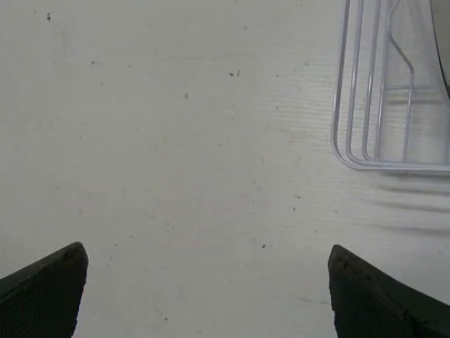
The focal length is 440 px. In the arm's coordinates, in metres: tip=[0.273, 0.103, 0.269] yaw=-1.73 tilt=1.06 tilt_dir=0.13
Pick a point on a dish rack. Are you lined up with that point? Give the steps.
Dish rack: pixel (393, 126)
Where the gripper would land, going straight down: (350, 252)
Offset right in the image: about 0.039 m
Offset up in the image: about 0.108 m
Image right, in the arm's axes = (cos(yaw), sin(yaw)) = (cos(-1.73), sin(-1.73)) = (-0.159, -0.987)
Image up, in the arm's axes = (-sin(yaw), cos(yaw)) = (0.987, -0.159)
Move = offset right * image right + offset up * image up = 0.039 * (-0.159, -0.987) + 0.108 * (0.987, -0.159) = (0.100, -0.056) m
Target = tip + move = (0.273, 0.103) + (0.100, -0.056) = (0.373, 0.047) m
Distance to move = sqrt(0.100^2 + (-0.056)^2) = 0.115 m
Lined up (within 0.02 m)? 0.115 >= 0.02, so no
